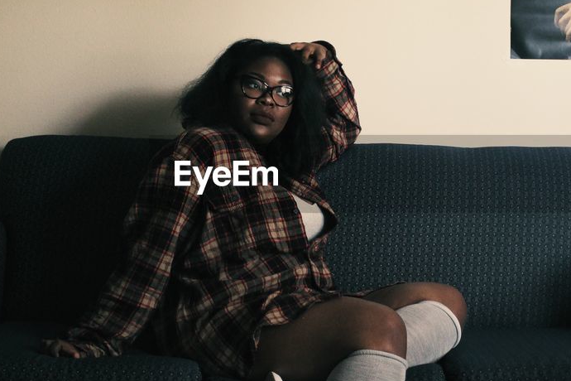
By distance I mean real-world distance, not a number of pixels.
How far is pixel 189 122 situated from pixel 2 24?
2.27 feet

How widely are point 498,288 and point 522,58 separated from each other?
711 millimetres

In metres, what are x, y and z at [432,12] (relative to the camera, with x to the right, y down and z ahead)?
(0.43, -0.52, 2.19)

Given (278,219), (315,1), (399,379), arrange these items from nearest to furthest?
(399,379) → (278,219) → (315,1)

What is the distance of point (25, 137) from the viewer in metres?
2.14

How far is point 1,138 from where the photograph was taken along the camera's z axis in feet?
7.22

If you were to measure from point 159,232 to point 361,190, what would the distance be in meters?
0.60

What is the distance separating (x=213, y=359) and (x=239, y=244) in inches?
10.0

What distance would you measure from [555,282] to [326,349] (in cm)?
79

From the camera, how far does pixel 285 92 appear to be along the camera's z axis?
5.81 feet

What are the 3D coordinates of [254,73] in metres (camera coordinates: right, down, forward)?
(-0.07, -0.27, 1.75)

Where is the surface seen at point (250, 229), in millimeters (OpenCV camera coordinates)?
(-77, 84, 1668)

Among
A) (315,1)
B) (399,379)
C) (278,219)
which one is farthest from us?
(315,1)

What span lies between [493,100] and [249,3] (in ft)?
2.53

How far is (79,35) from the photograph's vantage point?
219 cm

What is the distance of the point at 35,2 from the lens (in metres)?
2.17

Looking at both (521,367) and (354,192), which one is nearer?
(521,367)

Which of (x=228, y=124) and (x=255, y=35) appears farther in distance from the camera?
(x=255, y=35)

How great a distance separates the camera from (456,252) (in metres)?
1.95

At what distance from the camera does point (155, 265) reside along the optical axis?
1.59m

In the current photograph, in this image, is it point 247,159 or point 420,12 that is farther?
point 420,12

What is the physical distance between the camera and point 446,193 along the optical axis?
1.98m

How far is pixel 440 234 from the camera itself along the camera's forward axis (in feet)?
6.42
